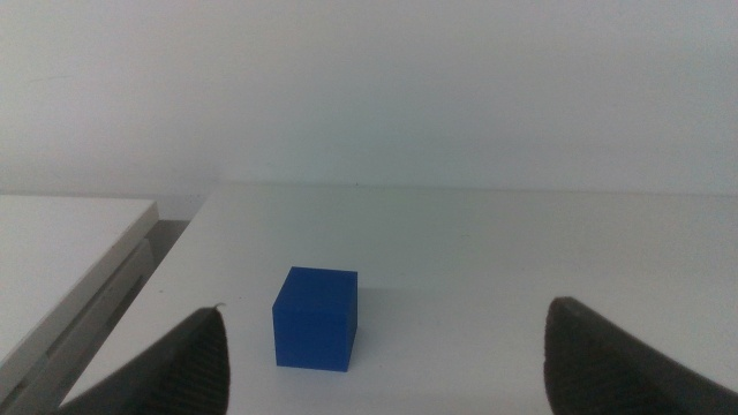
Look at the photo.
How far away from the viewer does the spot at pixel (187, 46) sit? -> 58.1cm.
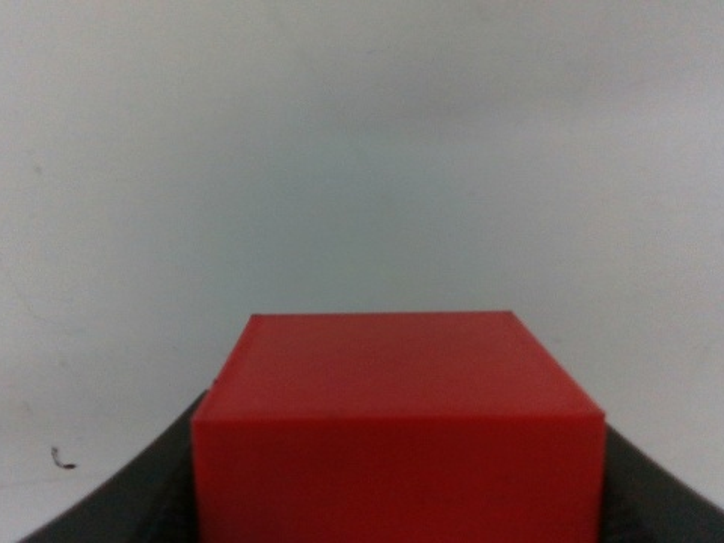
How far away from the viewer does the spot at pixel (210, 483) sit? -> 8.6cm.
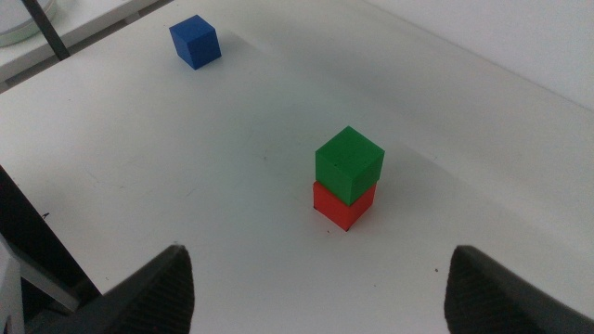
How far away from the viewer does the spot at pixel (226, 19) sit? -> 72.3cm.
